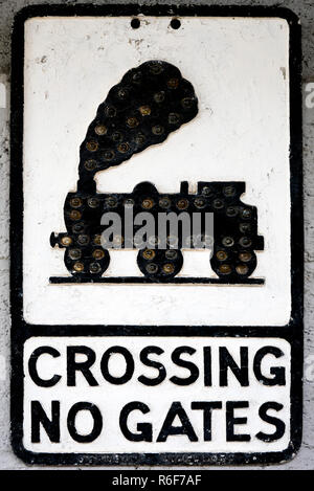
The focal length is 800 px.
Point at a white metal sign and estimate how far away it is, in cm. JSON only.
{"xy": [153, 298], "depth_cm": 94.4}
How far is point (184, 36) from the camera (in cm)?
94.6
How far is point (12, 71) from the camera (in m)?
0.946
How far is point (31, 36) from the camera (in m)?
0.947
